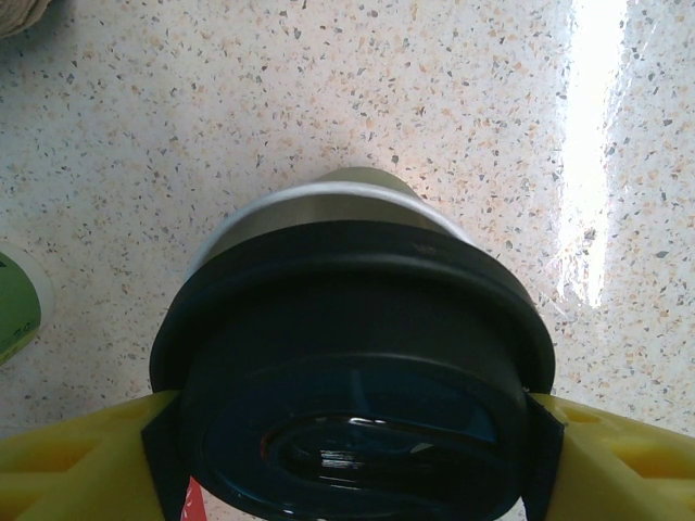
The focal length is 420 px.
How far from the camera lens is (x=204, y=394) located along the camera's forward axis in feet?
0.24

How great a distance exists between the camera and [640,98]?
18.2cm

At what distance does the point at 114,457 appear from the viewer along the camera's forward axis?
6.3 centimetres

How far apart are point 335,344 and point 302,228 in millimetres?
24

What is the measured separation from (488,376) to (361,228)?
0.111ft

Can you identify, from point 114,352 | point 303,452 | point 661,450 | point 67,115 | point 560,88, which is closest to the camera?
point 661,450

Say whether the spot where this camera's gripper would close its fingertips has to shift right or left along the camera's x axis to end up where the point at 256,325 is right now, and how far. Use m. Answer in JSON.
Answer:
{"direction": "left", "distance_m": 0.017}

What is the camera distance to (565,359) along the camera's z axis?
0.743 feet

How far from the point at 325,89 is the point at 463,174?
0.07 metres

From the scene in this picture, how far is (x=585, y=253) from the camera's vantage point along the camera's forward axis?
0.21m

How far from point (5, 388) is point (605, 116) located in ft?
1.23

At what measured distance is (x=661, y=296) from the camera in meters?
0.21

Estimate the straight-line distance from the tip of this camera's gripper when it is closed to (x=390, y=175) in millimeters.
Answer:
133

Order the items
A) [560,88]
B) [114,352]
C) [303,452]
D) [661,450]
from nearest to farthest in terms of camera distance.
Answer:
[661,450] < [303,452] < [560,88] < [114,352]

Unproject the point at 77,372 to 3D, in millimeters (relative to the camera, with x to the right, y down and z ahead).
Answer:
(-168, 70, 260)

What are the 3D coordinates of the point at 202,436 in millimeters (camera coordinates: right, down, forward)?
(-27, 33, 79)

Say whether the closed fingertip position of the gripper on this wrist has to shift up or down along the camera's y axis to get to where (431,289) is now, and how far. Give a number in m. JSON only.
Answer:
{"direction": "up", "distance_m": 0.029}

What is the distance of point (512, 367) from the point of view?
81 millimetres

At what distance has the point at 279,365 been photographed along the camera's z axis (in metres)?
0.07

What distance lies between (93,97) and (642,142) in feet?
0.85

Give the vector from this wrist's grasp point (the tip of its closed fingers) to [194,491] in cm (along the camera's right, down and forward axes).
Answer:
(-10.1, 11.7, 18.1)

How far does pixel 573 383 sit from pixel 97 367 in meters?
0.28

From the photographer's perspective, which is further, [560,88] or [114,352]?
[114,352]

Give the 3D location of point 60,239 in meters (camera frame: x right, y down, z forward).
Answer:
(-0.159, -0.011, 0.231)

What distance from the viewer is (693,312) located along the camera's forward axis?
21.1cm

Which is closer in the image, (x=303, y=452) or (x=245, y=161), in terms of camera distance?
(x=303, y=452)
